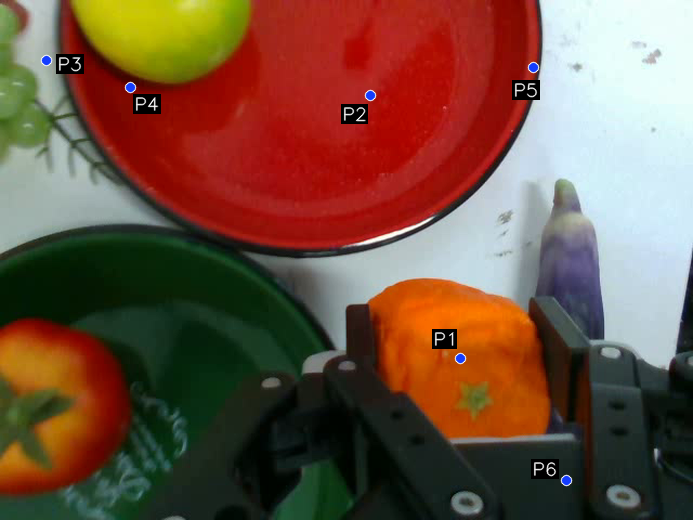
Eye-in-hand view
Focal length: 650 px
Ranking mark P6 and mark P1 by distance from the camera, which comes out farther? Mark P1
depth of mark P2 14.1 in
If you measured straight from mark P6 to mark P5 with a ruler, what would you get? 10.6 in
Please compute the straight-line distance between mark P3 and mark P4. 1.9 in
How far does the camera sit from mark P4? 13.4 in
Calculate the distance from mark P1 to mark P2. 8.8 in
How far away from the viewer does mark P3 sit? 13.5 in
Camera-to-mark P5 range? 13.1 in
